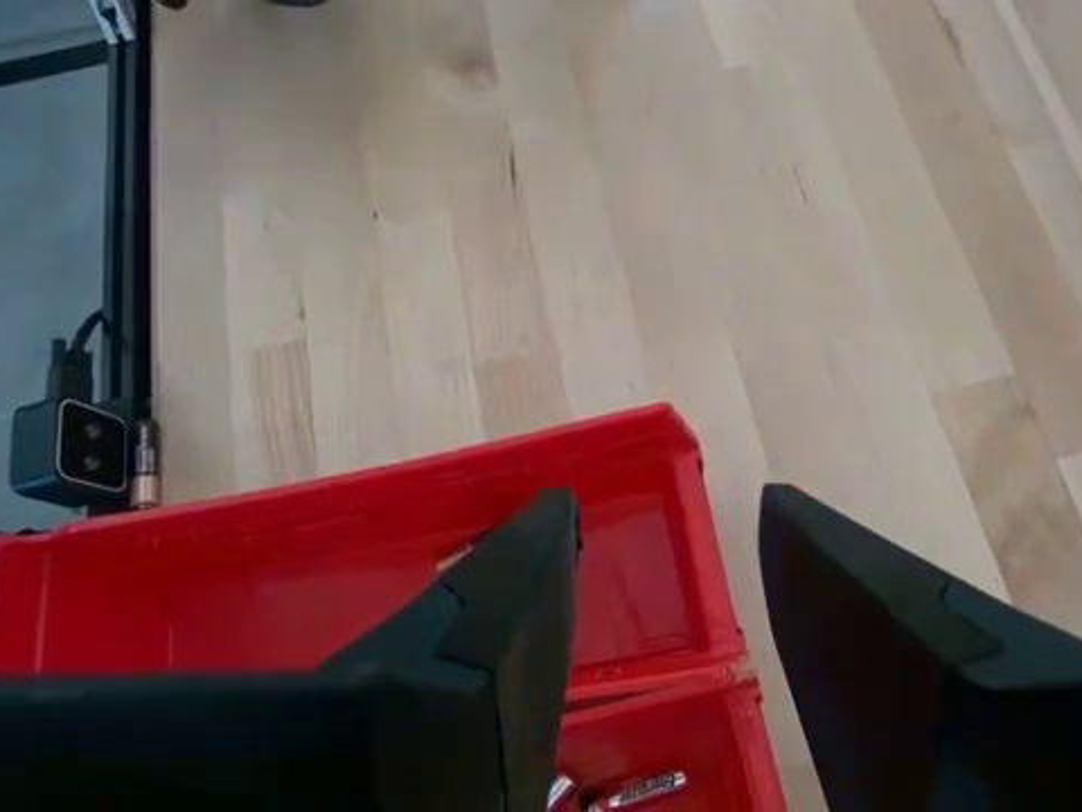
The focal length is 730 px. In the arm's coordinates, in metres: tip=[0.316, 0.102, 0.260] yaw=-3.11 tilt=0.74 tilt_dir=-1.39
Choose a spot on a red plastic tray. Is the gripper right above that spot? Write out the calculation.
Red plastic tray: at (332, 574)
Going straight down, the gripper lands at: (691, 635)
Gap right in the image: about -0.182 m
Gap up in the image: about 0.031 m
Image right, in the arm's axes = (cos(yaw), sin(yaw)) = (cos(-3.11), sin(-3.11)) = (-1.000, -0.032)
Image up, in the arm's axes = (-sin(yaw), cos(yaw)) = (0.032, -1.000)
Move = gap right * image right + gap up * image up = -0.182 * (-1.000, -0.032) + 0.031 * (0.032, -1.000) = (0.183, -0.025) m
Goal = tip + move = (0.316, 0.102) + (0.183, -0.025) = (0.499, 0.077) m
Distance to move = sqrt(0.183^2 + (-0.025)^2) = 0.185 m
Lined up (within 0.02 m)? 0.185 >= 0.02, so no
